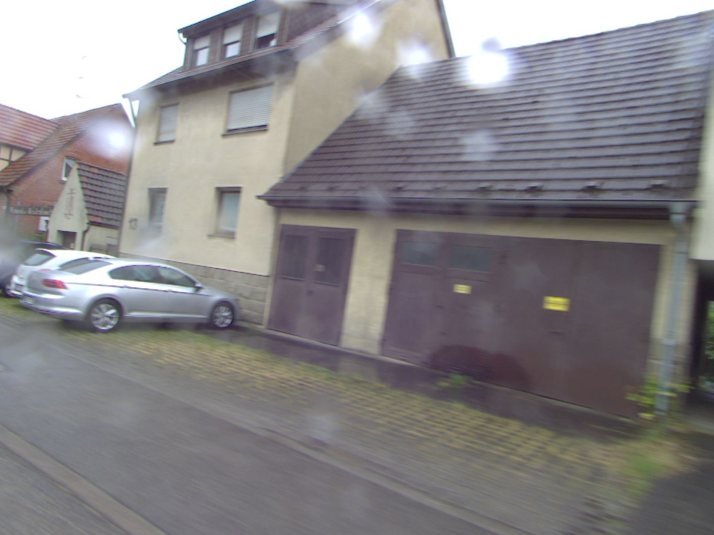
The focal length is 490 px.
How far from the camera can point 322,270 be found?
11522 mm

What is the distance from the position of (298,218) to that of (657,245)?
752 centimetres

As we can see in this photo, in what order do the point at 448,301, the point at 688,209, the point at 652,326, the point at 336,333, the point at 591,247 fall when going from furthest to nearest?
the point at 336,333
the point at 448,301
the point at 591,247
the point at 652,326
the point at 688,209

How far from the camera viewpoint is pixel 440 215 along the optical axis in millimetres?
9829

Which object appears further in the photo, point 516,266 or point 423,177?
point 423,177

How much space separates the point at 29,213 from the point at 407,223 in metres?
21.3

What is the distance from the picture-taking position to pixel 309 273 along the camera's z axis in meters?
11.7

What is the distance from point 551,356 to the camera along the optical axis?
27.3ft

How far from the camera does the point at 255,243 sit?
1290cm

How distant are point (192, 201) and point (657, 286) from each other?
12.1 m

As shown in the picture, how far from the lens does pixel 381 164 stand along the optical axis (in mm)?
11344

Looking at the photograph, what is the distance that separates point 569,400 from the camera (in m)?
8.09

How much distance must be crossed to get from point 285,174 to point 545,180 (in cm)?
645

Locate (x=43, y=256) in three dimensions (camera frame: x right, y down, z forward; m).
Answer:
(-7.94, -0.28, 12.06)

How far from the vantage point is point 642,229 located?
7792mm

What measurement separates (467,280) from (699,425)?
3976 millimetres

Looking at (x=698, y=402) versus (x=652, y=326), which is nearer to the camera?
(x=652, y=326)

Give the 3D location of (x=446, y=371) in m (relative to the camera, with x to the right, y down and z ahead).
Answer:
(1.67, 1.90, 9.40)

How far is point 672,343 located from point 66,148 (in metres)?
29.2

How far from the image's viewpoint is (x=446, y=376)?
29.6ft

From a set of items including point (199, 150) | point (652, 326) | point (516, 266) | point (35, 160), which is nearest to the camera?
point (652, 326)

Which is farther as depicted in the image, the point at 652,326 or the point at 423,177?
the point at 423,177

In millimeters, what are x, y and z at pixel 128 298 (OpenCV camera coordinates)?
(-4584, 605, 9653)
